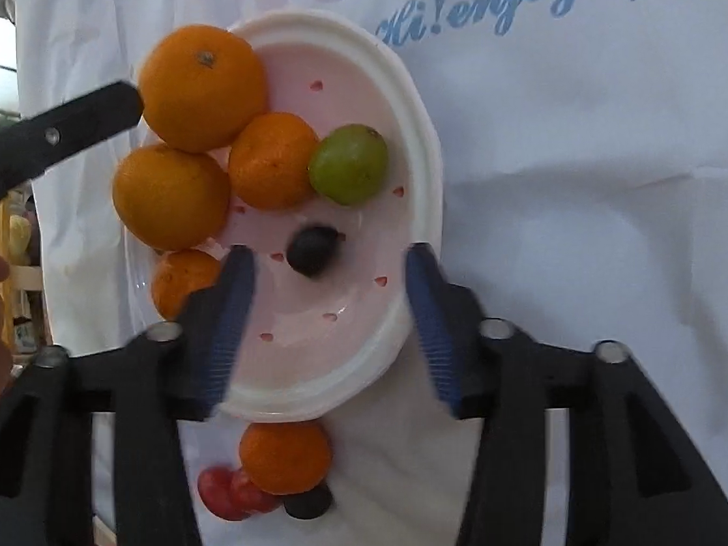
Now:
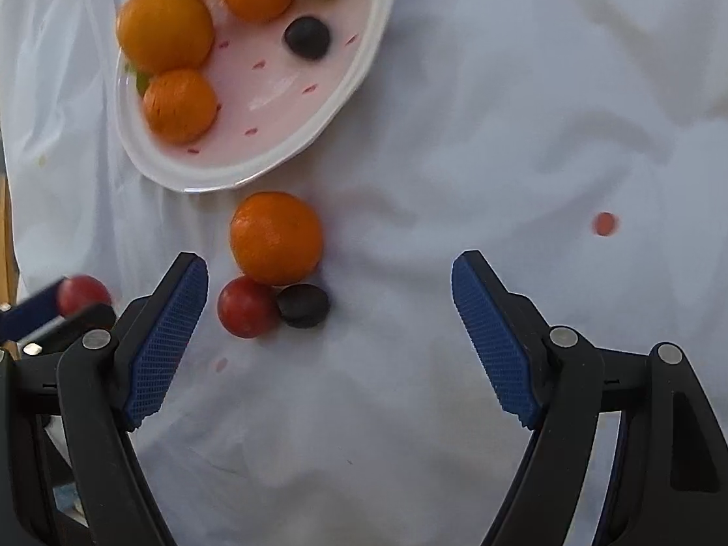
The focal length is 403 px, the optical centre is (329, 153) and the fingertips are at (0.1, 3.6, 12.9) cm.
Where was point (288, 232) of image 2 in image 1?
[291, 468]
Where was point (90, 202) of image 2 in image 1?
[114, 337]
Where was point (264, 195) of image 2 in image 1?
[271, 428]
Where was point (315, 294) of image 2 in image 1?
[317, 494]
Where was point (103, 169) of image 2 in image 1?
[123, 309]
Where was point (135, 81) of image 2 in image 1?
[140, 242]
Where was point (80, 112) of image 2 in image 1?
[98, 235]
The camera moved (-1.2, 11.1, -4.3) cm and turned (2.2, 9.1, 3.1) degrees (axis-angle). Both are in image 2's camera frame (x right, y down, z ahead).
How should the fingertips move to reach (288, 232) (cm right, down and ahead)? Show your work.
Match in image 1: (291, 468)
Lens distortion: too large to triangulate
Depth: about 16.8 cm
Right of the camera = (x - centre x) * depth / focal length = (288 - 329) * 16.8 / 403 = -1.7 cm
Down from the camera = (y - centre y) * depth / focal length = (232 - 153) * 16.8 / 403 = 3.3 cm
From the fingertips = (right, down, depth) - fingertips = (-1.7, 3.3, 16.8) - (0.1, 3.6, 12.9) = (-1.8, -0.3, 3.9) cm
If I closed now, would that point be between the fingertips? no
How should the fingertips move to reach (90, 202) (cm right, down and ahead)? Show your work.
Match in image 1: (114, 337)
Lens distortion: too large to triangulate
Depth: about 24.6 cm
Right of the camera: about -16.8 cm
Down from the camera: about 3.4 cm
From the fingertips = (right, down, depth) - fingertips = (-16.8, 3.4, 24.6) - (0.1, 3.6, 12.9) = (-16.9, -0.2, 11.7) cm
If I closed now, would that point be between the fingertips? no
